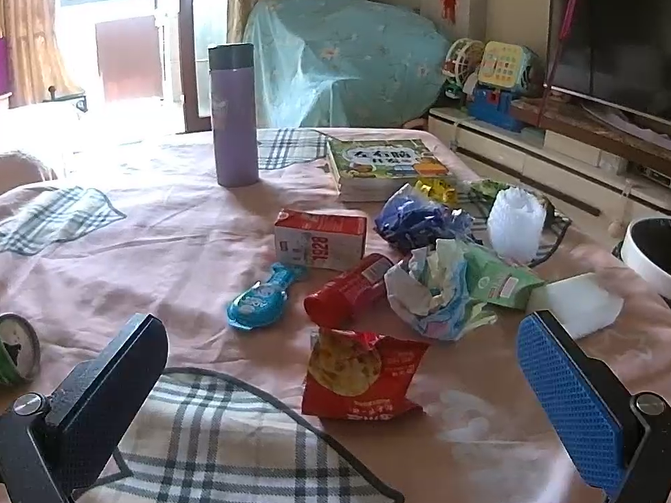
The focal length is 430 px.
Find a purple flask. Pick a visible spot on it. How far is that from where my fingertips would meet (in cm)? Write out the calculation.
Where the fingertips would meet: at (337, 304), depth ≈ 13.1 cm
Purple flask: at (231, 62), depth ≈ 52.9 cm
Ahead = object depth - fingertip depth = 52.9 - 13.1 = 39.8 cm
Right of the fingertips ≈ -14.0 cm
Down from the fingertips ≈ -20.7 cm
Straight-line distance = sqrt(ahead^2 + right^2 + down^2) = sqrt(39.8^2 + (-14.0)^2 + (-20.7)^2) = 47.0 cm
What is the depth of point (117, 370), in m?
0.079
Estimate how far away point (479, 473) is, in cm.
19.7
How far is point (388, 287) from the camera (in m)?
0.310
